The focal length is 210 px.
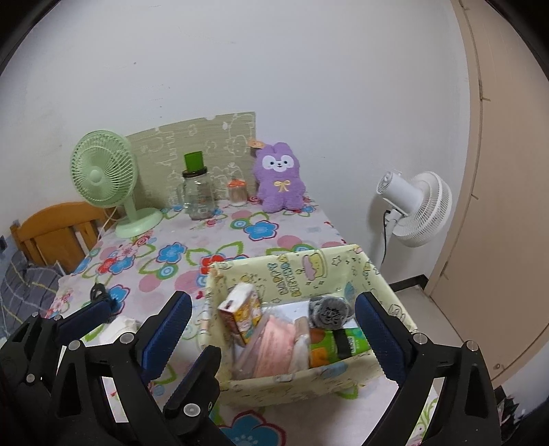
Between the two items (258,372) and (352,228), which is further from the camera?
(352,228)

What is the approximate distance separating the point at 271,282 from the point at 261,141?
1.668 ft

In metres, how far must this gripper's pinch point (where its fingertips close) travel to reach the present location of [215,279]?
0.126

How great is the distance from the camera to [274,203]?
573mm

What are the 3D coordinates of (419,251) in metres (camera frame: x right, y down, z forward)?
(0.858, 0.095, 1.018)

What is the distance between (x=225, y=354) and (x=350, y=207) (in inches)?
29.11

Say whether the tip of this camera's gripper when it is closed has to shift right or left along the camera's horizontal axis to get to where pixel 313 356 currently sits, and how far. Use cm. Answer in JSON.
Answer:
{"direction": "right", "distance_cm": 4.3}

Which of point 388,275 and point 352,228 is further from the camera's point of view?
point 388,275

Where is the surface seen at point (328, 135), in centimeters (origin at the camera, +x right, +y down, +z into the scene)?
(18.9, -33.9, 63.9)

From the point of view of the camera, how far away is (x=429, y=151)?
69.8 cm

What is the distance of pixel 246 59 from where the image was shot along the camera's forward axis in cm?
47.5

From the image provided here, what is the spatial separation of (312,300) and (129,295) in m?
0.338

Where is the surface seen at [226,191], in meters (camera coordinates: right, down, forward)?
(-0.155, -0.148, 0.694)

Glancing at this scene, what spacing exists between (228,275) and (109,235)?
21.73 inches

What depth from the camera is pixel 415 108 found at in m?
0.595

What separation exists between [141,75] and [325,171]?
723mm

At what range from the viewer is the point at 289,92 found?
553mm

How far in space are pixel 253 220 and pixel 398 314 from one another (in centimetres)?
43.6

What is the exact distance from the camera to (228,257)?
0.422 m

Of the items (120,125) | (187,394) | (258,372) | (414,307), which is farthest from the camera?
(414,307)

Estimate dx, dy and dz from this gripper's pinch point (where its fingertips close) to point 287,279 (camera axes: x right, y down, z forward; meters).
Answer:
(0.018, 0.021, 0.141)

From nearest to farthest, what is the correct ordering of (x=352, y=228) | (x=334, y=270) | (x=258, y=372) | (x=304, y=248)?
(x=258, y=372)
(x=334, y=270)
(x=304, y=248)
(x=352, y=228)

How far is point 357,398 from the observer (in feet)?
0.577

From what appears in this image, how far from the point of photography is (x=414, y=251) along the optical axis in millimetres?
1010

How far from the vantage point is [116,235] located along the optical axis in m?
0.532

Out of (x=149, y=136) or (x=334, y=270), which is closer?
(x=334, y=270)

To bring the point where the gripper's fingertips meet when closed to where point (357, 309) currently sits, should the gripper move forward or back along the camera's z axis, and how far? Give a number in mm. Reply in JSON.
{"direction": "back", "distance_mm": 20}
